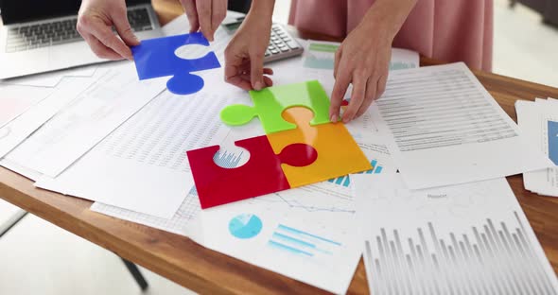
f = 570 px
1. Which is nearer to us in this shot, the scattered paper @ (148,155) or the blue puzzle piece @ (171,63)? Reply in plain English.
Closer: the scattered paper
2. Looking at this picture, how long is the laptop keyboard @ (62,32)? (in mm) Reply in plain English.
Roughly 263 millimeters at its longest.
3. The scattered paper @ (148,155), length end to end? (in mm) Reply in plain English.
Somewhere around 264 millimeters.
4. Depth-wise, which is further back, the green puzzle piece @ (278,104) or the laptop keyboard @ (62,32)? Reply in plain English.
The laptop keyboard is the farther one.
